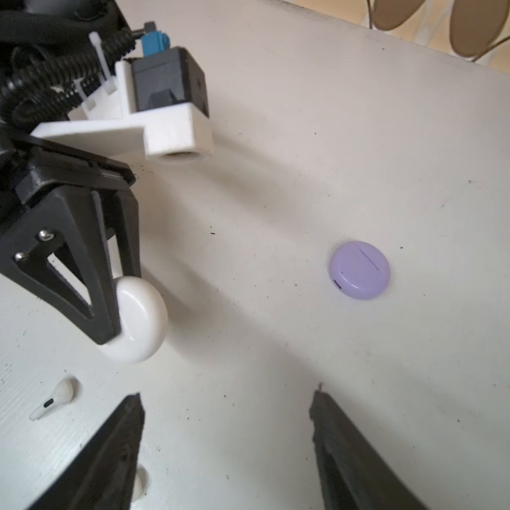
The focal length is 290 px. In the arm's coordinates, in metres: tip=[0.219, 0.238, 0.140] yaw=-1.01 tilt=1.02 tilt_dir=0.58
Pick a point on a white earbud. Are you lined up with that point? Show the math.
White earbud: pixel (61, 395)
Going straight down, the gripper lands at: (227, 427)
Error right in the picture ≈ -0.124 m
Error up in the picture ≈ 0.017 m
Picture right, in the arm's axes = (cos(yaw), sin(yaw)) = (cos(-1.01), sin(-1.01)) = (0.532, -0.847)
Picture up, in the arm's axes = (-sin(yaw), cos(yaw)) = (0.847, 0.532)
Move = error right × picture right + error up × picture up = -0.124 × (0.532, -0.847) + 0.017 × (0.847, 0.532) = (-0.052, 0.114) m
Target = tip + move = (0.219, 0.238) + (-0.052, 0.114) = (0.167, 0.352) m
Length of the move = √((-0.052)² + 0.114²) = 0.125 m
Lined up (within 0.02 m)? 0.125 ≥ 0.02, so no
